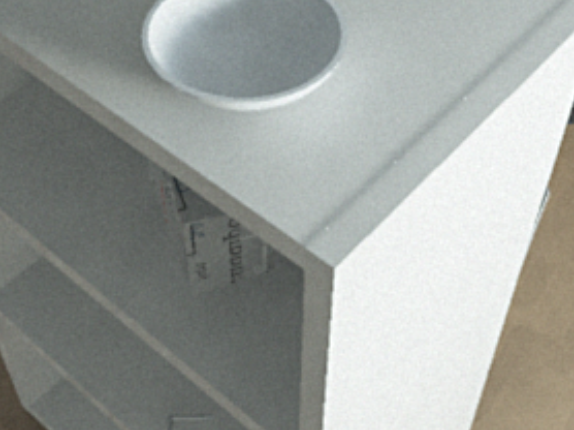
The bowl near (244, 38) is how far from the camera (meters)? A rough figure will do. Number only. 0.45
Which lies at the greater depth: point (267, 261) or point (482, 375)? point (482, 375)
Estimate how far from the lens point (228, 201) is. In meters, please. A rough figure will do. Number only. 0.40
